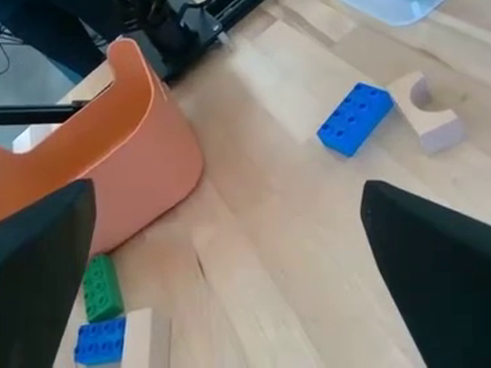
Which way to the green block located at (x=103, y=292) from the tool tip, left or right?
Left
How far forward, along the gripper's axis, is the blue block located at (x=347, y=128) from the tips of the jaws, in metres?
0.251 m
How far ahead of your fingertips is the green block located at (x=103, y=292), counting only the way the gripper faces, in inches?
9.3 in
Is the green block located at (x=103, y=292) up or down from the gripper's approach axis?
Down
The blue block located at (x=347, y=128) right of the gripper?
Yes
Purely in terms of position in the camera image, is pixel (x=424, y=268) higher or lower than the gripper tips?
Lower
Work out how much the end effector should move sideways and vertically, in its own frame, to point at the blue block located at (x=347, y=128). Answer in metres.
0.123 m to the right, then 0.077 m down
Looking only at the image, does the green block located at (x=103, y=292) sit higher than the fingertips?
No
